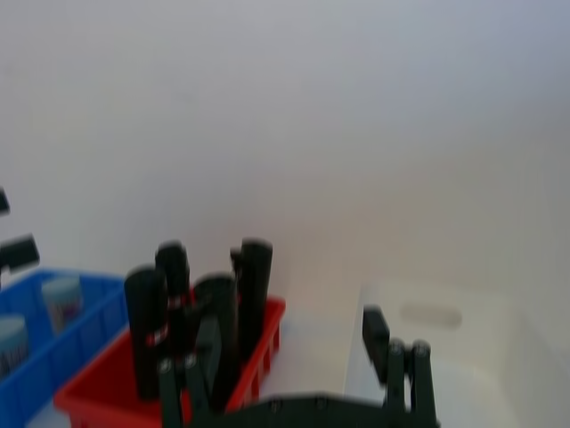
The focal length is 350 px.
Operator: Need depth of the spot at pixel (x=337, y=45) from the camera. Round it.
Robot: 47 centimetres
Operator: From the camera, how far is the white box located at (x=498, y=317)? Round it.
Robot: 44 centimetres
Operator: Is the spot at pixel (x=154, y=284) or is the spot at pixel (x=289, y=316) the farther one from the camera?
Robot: The spot at pixel (x=289, y=316)
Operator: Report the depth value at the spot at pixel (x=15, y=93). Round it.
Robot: 65 centimetres
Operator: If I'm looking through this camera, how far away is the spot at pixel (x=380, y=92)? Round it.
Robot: 48 centimetres
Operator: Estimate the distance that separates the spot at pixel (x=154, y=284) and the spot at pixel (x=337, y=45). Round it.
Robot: 38 centimetres
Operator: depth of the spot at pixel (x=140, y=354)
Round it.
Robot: 39 centimetres
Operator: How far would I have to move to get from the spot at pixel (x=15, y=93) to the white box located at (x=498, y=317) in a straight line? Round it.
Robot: 87 centimetres
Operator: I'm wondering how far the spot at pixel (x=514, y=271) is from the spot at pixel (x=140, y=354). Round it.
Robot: 51 centimetres
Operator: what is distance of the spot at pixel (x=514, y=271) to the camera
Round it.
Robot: 49 centimetres
